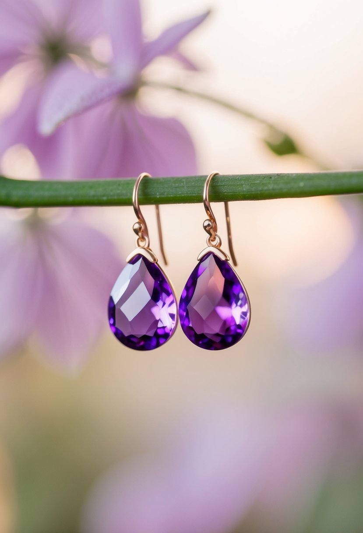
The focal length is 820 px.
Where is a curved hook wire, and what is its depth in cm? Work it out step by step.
Position in the image: (212, 221)
Endpoints: (207, 177), (234, 266)
Apparent span = sqrt((234 - 207)^2 + (266 - 177)^2) = 93 px
Real span: about 1.6 cm
Depth = focal length * real span / apparent span = 820 * 1.6 / 93 = 14.1 cm
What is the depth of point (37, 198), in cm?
12.9
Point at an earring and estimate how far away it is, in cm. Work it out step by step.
Position in the image: (142, 292)
Endpoints: (142, 174), (142, 350)
Apparent span = 350 - 174 = 176 px
Real span: about 3.0 cm
Depth = focal length * real span / apparent span = 820 * 3.0 / 176 = 14.0 cm
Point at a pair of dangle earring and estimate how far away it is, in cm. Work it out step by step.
Position in the image: (198, 298)
Endpoints: (110, 296), (246, 292)
Apparent span = sqrt((246 - 110)^2 + (296 - 292)^2) = 136 px
Real span: about 2.3 cm
Depth = focal length * real span / apparent span = 820 * 2.3 / 136 = 13.9 cm
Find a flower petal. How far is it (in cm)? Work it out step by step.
Position in the image: (74, 290)
Endpoints: (66, 370), (75, 213)
Apparent span = sqrt((75 - 66)^2 + (370 - 213)^2) = 157 px
Real span: about 3.6 cm
Depth = focal length * real span / apparent span = 820 * 3.6 / 157 = 18.8 cm
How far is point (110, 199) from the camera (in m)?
0.127
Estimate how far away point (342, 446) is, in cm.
21.0
